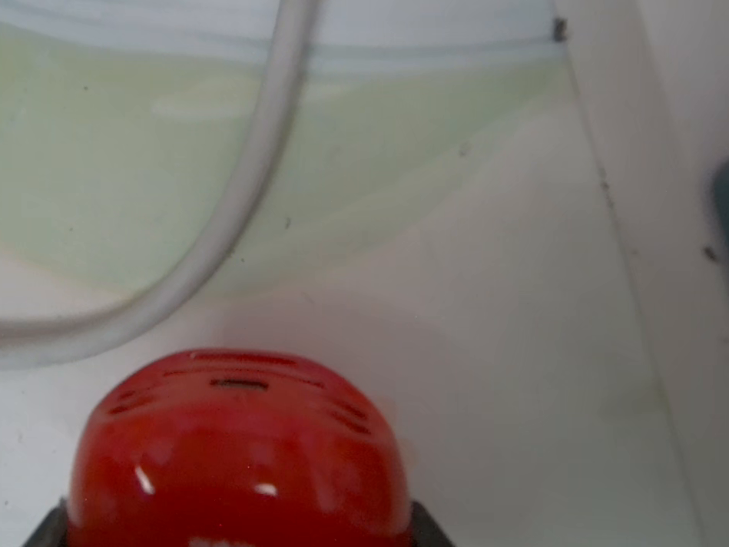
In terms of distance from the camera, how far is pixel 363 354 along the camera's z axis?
0.120 metres

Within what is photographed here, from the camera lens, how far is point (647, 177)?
4.72 inches

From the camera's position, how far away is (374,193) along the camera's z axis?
0.118 m

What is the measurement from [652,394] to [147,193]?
113 millimetres

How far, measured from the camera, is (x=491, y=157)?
11.9cm

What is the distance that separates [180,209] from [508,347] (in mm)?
77

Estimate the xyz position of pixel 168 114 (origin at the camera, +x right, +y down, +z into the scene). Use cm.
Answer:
(-4.7, -3.5, 11.3)

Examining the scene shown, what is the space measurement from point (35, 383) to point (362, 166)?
0.307ft

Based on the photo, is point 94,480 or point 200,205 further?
point 200,205

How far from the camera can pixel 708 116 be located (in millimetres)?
119

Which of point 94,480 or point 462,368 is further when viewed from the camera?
point 462,368

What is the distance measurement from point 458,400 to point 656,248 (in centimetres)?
4.8

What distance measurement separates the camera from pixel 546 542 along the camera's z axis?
0.408 ft

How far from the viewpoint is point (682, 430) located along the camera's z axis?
123 mm

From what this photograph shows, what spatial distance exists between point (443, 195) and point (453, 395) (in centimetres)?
4.0

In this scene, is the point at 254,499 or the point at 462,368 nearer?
the point at 254,499

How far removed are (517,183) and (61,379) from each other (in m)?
0.113

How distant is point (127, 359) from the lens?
0.381 ft

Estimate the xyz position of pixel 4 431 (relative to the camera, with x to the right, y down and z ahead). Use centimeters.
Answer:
(-9.0, 3.8, 11.5)

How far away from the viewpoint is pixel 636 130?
0.119 meters

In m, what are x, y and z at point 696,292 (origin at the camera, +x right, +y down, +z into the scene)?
(0.062, 0.002, 0.121)
